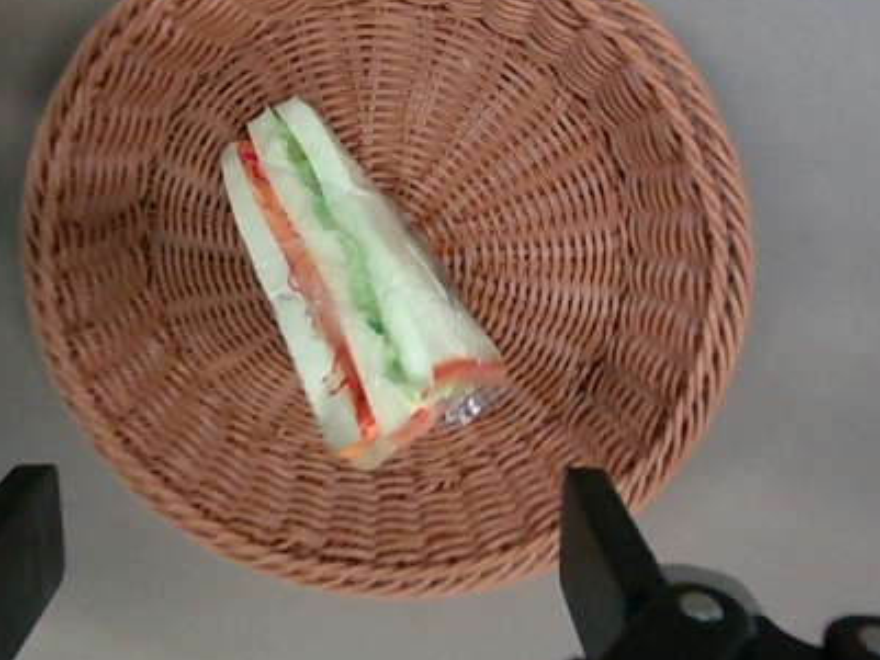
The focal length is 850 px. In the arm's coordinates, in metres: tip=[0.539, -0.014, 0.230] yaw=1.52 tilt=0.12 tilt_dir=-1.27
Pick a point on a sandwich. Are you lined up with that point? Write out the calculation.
Sandwich: at (350, 286)
Going straight down, the gripper lands at: (385, 279)
Offset right in the picture: about -0.013 m
Offset up in the picture: about -0.004 m
Picture right, in the arm's axes = (cos(yaw), sin(yaw)) = (cos(1.52), sin(1.52)) = (0.051, 0.999)
Picture up, in the arm's axes = (-sin(yaw), cos(yaw)) = (-0.999, 0.051)
Move = offset right * picture right + offset up * picture up = -0.013 * (0.051, 0.999) + (-0.004) * (-0.999, 0.051) = (0.003, -0.013) m
New position = tip + move = (0.539, -0.014) + (0.003, -0.013) = (0.542, -0.027) m
Distance to move = sqrt(0.003^2 + (-0.013)^2) = 0.013 m
Lined up (within 0.02 m)? 0.013 < 0.02, so yes
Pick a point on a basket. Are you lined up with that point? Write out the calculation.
Basket: at (551, 174)
Going straight down, the gripper lands at: (385, 279)
Offset right in the picture: about 0.063 m
Offset up in the picture: about 0.023 m
Picture right, in the arm's axes = (cos(yaw), sin(yaw)) = (cos(1.52), sin(1.52)) = (0.051, 0.999)
Picture up, in the arm's axes = (-sin(yaw), cos(yaw)) = (-0.999, 0.051)
Move = offset right * picture right + offset up * picture up = 0.063 * (0.051, 0.999) + 0.023 * (-0.999, 0.051) = (-0.020, 0.064) m
New position = tip + move = (0.539, -0.014) + (-0.020, 0.064) = (0.519, 0.050) m
Distance to move = sqrt((-0.020)^2 + 0.064^2) = 0.067 m
Lined up (within 0.02 m)? 0.067 >= 0.02, so no
